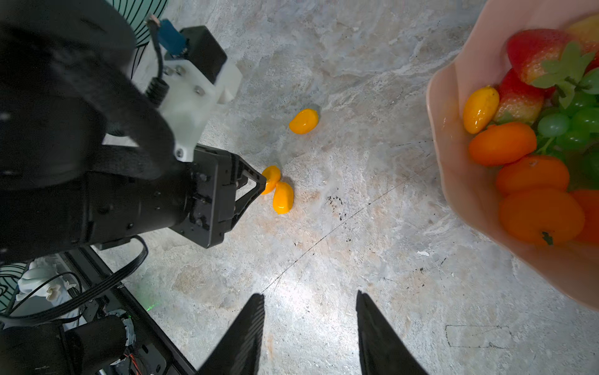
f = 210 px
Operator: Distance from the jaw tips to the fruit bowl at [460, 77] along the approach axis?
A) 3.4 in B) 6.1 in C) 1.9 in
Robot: B
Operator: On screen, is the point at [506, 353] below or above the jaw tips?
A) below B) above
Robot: A
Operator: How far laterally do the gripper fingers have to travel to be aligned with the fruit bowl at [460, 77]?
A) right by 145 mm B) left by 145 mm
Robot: A
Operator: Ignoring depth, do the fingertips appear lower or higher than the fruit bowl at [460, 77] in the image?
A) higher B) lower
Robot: B
